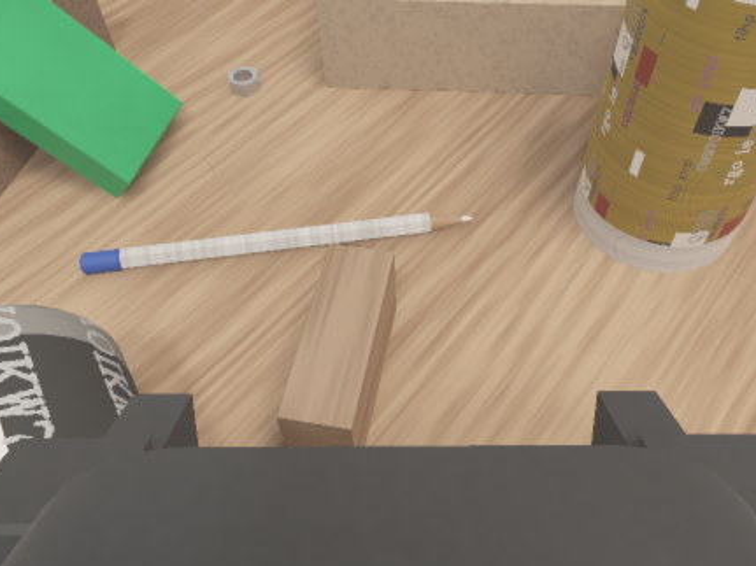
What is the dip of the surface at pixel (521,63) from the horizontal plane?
~90 deg.
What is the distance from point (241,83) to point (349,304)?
~15.4 cm.
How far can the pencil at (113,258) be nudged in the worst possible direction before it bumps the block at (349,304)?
~2.5 cm.
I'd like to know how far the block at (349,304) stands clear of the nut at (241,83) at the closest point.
~12.4 cm.
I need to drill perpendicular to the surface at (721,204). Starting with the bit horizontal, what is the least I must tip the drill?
~0 deg.
